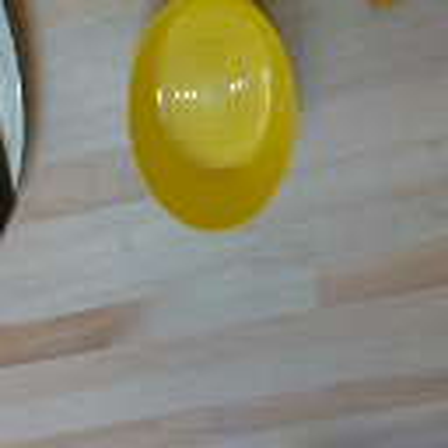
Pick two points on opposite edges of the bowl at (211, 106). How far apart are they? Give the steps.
Real span ≈ 12.1 cm
Opposite edges: (131, 115), (295, 115)
Span in the image = 295 - 131 = 164 px
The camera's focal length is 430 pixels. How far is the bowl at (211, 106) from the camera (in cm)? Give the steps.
Depth = focal length · real span / span in the image = 430 · 12.1 / 164 = 31.7 cm
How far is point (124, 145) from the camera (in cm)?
34.9
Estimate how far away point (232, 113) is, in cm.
33.8
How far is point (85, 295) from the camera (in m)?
0.403
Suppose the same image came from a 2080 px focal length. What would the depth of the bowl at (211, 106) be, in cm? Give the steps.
Depth = focal length · real span / span in the image = 2080 · 12.1 / 164 = 153.5 cm
